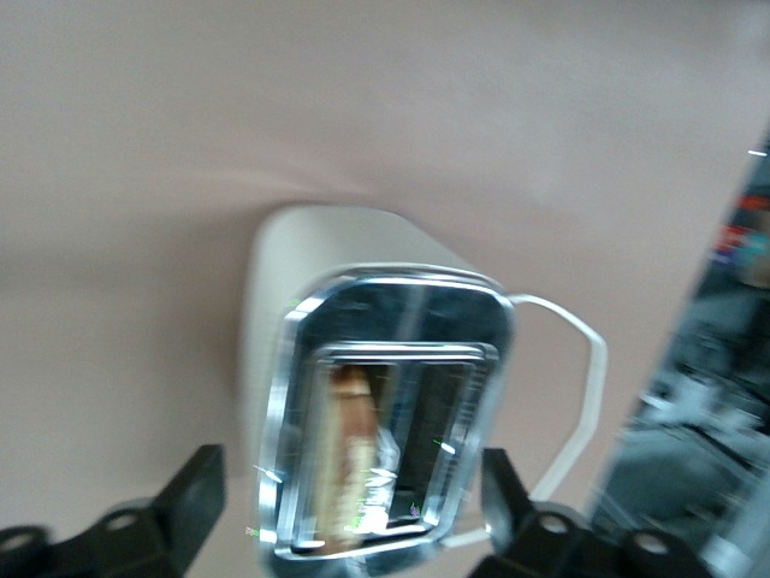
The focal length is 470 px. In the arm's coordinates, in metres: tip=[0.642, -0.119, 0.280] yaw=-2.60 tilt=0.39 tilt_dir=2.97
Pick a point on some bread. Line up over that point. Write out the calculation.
Bread: pixel (351, 448)
Where the gripper would land: (311, 341)
Error right in the picture ≈ 0.014 m
Error up in the picture ≈ -0.056 m
Picture right, in the arm's axes = (cos(yaw), sin(yaw)) = (cos(-2.60), sin(-2.60)) = (-0.857, -0.516)
Picture up, in the arm's axes = (-sin(yaw), cos(yaw)) = (0.516, -0.857)
Move = error right × picture right + error up × picture up = 0.014 × (-0.857, -0.516) + (-0.056) × (0.516, -0.857) = (-0.041, 0.041) m
Goal = tip + move = (0.642, -0.119) + (-0.041, 0.041) = (0.601, -0.078) m
Length of the move = √((-0.041)² + 0.041²) = 0.058 m
Lined up before the move (within 0.02 m)? 0.058 ≥ 0.02, so no
